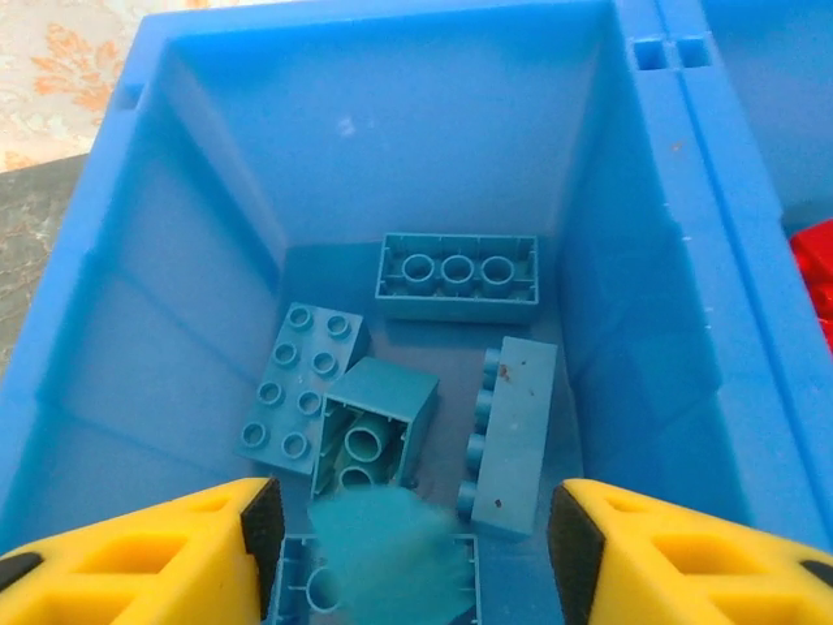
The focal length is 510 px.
Lining my fingers up with the blue brick at [504, 452] takes a sideways move of 2.8 cm to the right.
Seen from the camera, the blue brick at [504, 452] lies at a depth of 16.4 cm.
